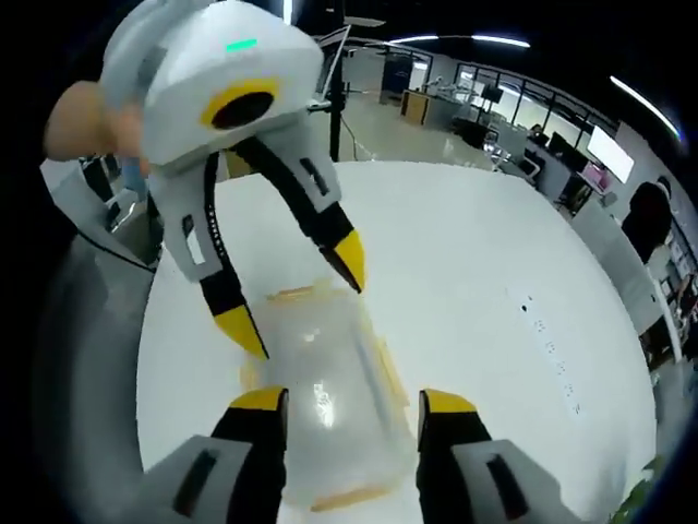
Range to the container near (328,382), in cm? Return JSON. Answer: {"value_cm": 22.7}
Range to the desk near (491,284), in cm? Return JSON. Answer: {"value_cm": 32.8}
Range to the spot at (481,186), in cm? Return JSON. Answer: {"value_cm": 56.6}
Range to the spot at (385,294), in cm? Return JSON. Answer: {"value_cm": 30.2}
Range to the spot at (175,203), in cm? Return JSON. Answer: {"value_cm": 8.3}
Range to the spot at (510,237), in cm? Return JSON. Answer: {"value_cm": 42.0}
